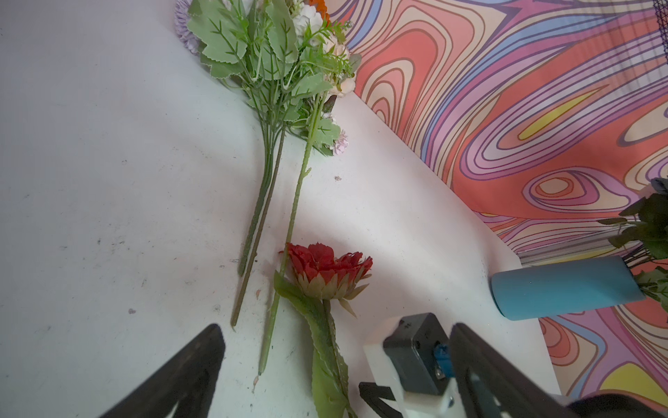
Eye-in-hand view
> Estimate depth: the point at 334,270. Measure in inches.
About 7.8 in
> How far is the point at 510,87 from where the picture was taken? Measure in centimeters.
About 46.7 cm
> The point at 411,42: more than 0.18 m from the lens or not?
Yes
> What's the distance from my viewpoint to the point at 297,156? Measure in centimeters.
About 30.9 cm
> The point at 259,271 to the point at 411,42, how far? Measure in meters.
About 0.460 m
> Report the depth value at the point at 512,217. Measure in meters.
About 0.706 m
